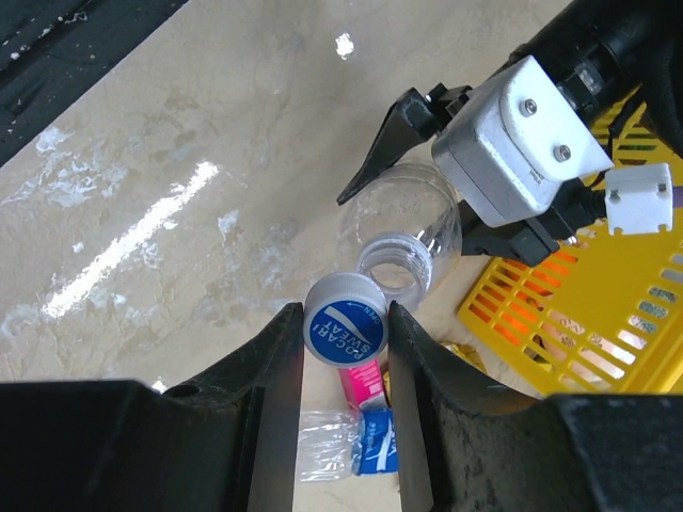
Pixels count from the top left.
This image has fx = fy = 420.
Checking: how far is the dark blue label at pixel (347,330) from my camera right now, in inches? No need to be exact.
5 in
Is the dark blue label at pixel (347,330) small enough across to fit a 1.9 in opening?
yes
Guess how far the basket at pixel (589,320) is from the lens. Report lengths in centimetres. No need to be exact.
39 cm
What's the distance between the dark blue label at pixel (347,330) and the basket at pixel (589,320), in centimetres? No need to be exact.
34 cm
